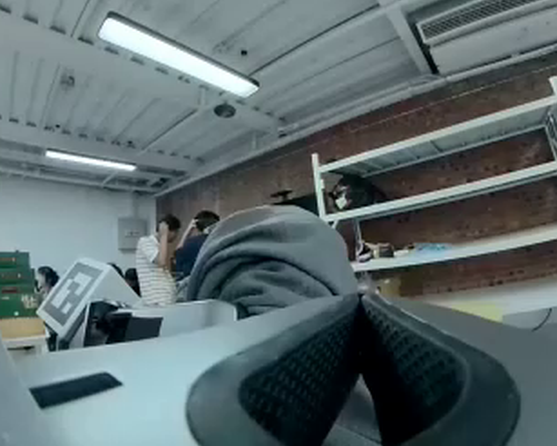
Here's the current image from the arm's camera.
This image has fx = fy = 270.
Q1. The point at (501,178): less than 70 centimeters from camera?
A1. no

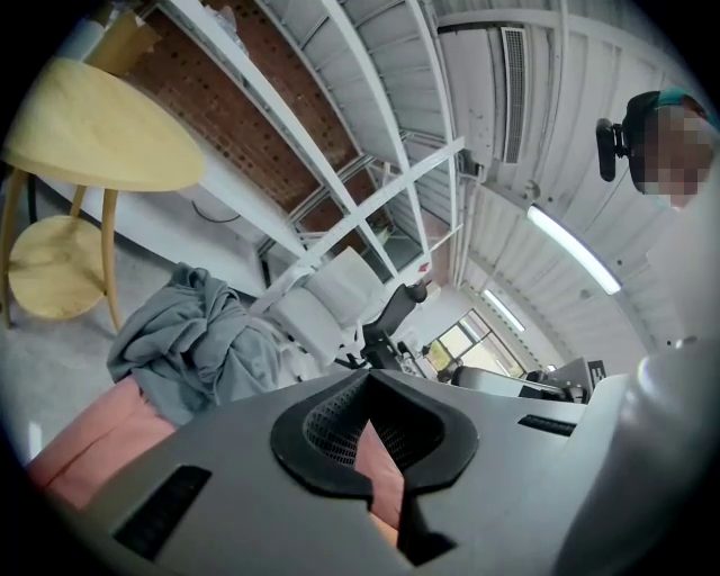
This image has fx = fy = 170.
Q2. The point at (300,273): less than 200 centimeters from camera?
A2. yes

